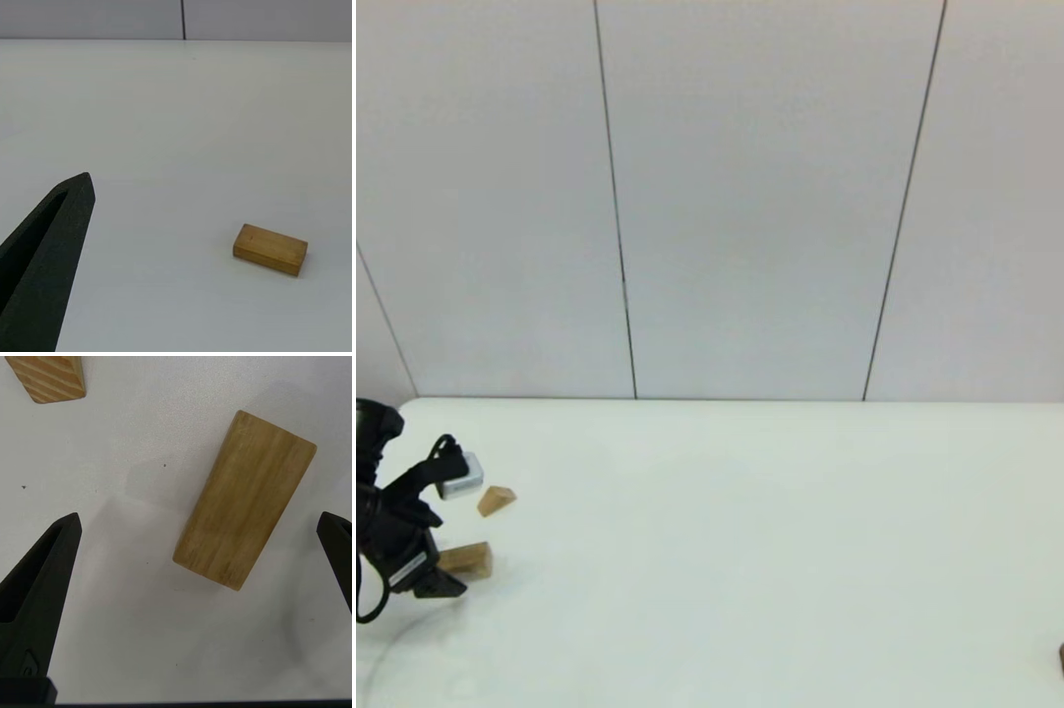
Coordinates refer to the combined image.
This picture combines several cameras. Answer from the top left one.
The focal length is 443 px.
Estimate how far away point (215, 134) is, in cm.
50.4
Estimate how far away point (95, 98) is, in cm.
55.8
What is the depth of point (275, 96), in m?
0.563
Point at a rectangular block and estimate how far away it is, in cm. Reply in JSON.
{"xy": [269, 248], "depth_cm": 35.5}
